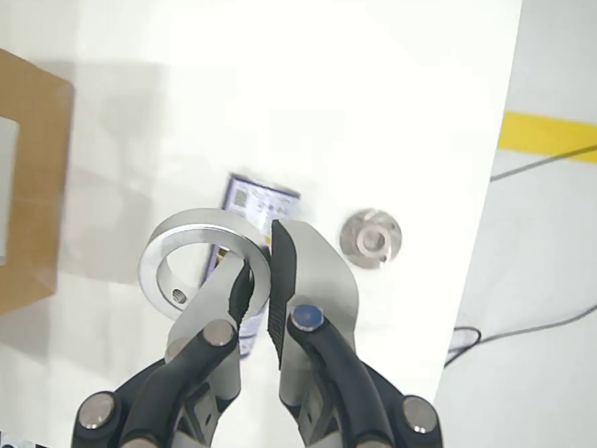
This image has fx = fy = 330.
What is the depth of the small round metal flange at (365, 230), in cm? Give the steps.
Real size: about 5.5 cm
Edges: (354, 213), (386, 262)
Apparent size = sqrt((386 - 354)^2 + (262 - 213)^2) = 59 px
Distance from the camera = focal length * real size / apparent size = 330 * 5.5 / 59 = 30.8 cm
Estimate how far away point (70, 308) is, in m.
0.36
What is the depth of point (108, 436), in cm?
6.5
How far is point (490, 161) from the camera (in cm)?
29.8
